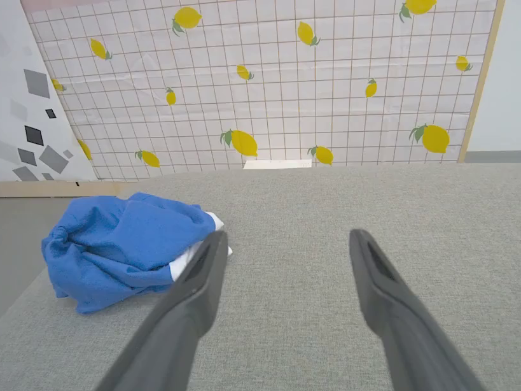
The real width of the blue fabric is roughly 9.3 centimetres.
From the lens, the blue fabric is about 26.2 centimetres away.
